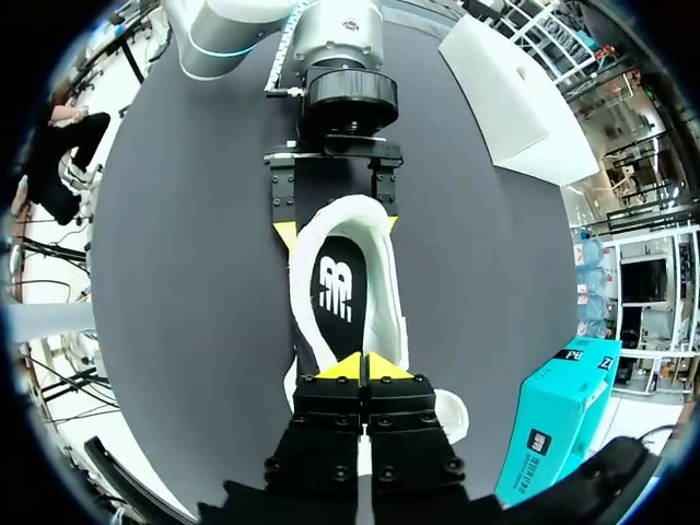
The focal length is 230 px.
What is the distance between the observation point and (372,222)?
0.526ft

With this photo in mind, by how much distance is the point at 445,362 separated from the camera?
10.94 inches

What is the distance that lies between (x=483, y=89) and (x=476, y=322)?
1.381 feet

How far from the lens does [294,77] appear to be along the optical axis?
25.1cm

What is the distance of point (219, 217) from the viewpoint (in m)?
0.216

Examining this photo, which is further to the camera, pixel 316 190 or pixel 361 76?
pixel 316 190

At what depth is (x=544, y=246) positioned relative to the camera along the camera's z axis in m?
0.364

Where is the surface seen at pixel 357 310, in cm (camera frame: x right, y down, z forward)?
(-0.8, 3.8, 21.1)

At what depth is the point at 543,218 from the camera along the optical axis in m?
0.372

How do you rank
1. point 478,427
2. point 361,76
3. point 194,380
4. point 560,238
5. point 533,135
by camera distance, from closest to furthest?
point 361,76
point 194,380
point 533,135
point 478,427
point 560,238

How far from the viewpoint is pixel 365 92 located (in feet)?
0.378

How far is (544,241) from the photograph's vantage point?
0.366m

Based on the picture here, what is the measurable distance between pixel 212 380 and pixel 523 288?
480mm

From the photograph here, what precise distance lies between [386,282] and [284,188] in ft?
0.394

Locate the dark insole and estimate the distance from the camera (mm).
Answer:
(339, 295), 206 mm

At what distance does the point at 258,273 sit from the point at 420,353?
212 millimetres

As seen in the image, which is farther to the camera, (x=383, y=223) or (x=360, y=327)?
(x=360, y=327)

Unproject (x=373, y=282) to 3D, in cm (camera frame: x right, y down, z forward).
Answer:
(0.7, 1.2, 20.5)
